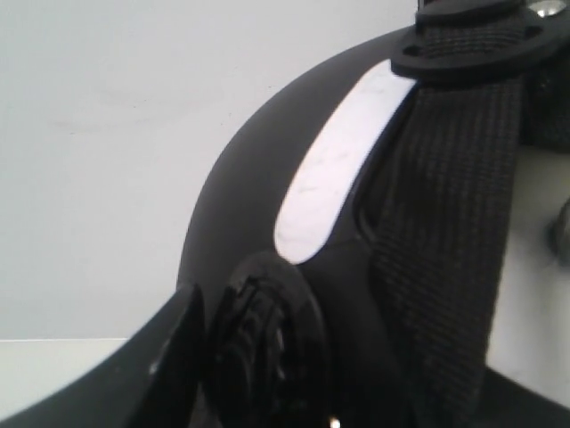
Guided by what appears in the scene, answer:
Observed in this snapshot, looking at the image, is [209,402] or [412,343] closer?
[412,343]

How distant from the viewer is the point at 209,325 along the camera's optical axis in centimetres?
10.4

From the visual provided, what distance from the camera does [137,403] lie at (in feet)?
0.212

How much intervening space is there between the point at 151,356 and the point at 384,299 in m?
0.043

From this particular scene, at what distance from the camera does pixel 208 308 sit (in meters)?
0.107

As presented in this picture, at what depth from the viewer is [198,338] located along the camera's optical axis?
100mm

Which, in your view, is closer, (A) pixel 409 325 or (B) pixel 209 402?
(A) pixel 409 325

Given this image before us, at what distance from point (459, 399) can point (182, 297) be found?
64mm

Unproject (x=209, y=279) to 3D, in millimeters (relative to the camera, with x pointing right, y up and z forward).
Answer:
(-19, -21, 110)

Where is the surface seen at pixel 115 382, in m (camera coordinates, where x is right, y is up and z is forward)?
(-0.027, -0.030, 0.071)

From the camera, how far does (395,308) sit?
0.235 feet

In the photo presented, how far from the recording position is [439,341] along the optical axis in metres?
0.067

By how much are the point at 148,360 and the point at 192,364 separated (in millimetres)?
21

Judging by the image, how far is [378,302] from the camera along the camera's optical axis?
0.246ft

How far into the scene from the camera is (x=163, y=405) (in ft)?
0.246

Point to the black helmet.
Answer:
[240, 206]
